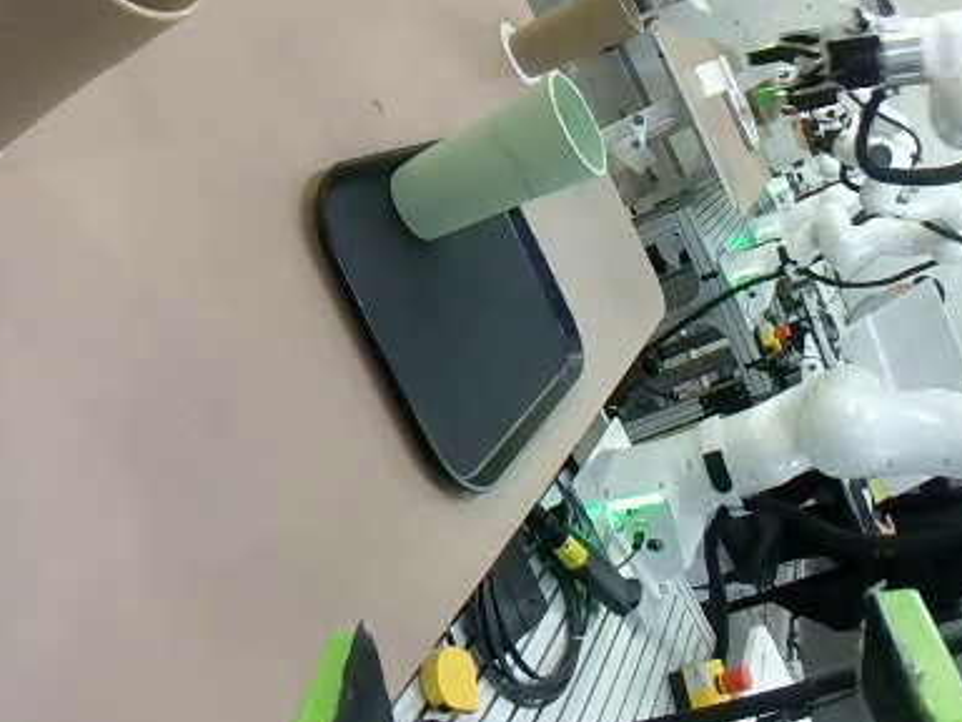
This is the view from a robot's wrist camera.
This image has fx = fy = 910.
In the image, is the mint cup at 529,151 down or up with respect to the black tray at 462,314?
up
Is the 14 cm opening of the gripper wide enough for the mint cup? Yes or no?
Yes
